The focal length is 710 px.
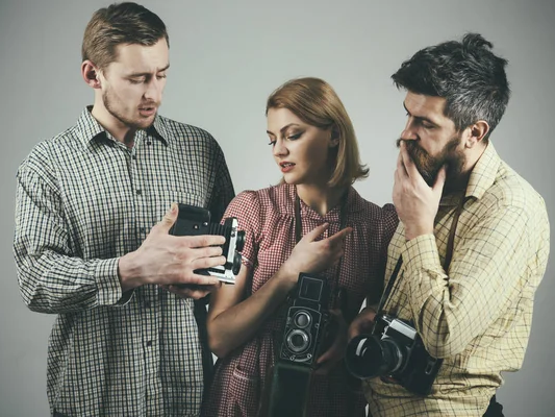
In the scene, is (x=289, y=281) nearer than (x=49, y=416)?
Yes

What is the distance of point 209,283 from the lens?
1885mm

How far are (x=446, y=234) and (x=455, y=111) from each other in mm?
316

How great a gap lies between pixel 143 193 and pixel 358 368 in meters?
0.79

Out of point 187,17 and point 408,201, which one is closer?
point 408,201

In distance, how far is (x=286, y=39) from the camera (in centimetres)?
278

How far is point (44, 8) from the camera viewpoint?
9.05 ft

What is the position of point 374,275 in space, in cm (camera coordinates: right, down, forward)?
(29, 20, 210)

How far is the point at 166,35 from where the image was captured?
2.03 metres

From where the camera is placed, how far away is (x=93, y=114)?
2051 mm

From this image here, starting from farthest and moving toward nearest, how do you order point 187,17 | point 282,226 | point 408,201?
point 187,17
point 282,226
point 408,201

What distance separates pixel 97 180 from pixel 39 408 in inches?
56.0

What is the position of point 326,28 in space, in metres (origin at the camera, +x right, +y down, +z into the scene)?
(0.19, -0.70, 2.78)

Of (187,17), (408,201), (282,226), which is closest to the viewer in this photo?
(408,201)

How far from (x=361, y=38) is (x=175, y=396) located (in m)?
1.54

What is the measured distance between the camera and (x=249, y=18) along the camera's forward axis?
9.13 ft

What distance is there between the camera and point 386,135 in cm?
273

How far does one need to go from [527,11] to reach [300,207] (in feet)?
4.67

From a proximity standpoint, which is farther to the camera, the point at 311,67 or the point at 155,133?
the point at 311,67

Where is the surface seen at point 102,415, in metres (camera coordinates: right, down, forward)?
(-0.50, 0.59, 2.01)

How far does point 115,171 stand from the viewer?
2.01 meters

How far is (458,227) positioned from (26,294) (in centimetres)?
116

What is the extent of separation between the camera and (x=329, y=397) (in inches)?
80.2
